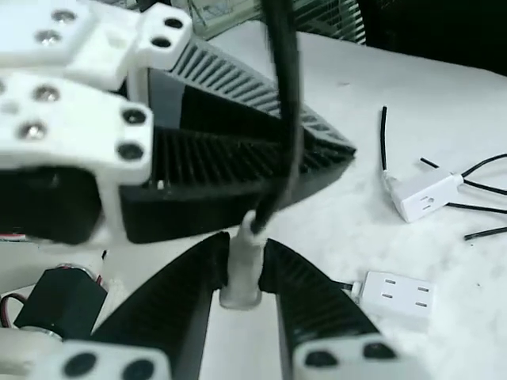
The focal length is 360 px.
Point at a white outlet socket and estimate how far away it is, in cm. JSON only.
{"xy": [396, 297], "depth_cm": 26.4}
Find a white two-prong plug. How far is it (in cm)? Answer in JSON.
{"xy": [242, 265], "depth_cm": 11.8}
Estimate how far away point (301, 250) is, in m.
0.32
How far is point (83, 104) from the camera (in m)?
0.07
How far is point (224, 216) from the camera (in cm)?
8.5
